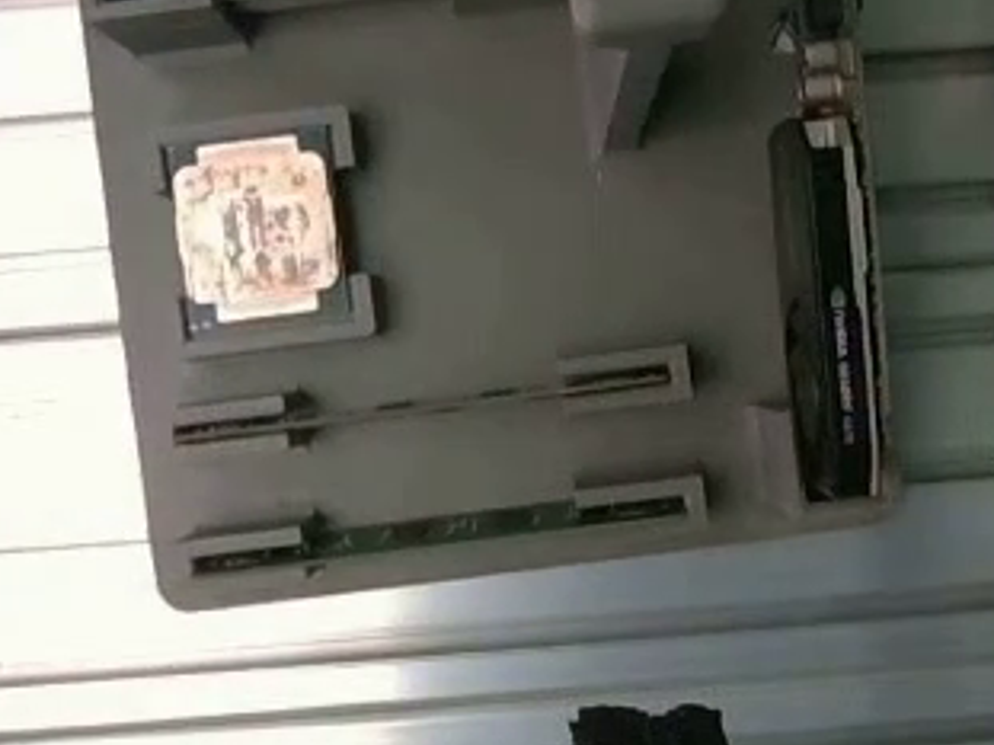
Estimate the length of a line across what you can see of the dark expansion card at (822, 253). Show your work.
Real size ~ 9.1 cm
Endpoints: (810, 114), (845, 500)
Size in pixels = sqrt((845 - 810)**2 + (500 - 114)**2) = 388 px
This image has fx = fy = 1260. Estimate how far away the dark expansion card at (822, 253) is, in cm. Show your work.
Distance = focal length * real size / size in pixels = 1260 * 9.1 / 388 = 29.6 cm
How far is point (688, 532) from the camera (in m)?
0.362
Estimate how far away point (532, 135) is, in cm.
36.0
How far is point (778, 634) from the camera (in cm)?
37.2
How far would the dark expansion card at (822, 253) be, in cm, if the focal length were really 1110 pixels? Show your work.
Distance = focal length * real size / size in pixels = 1110 * 9.1 / 388 = 26.0 cm
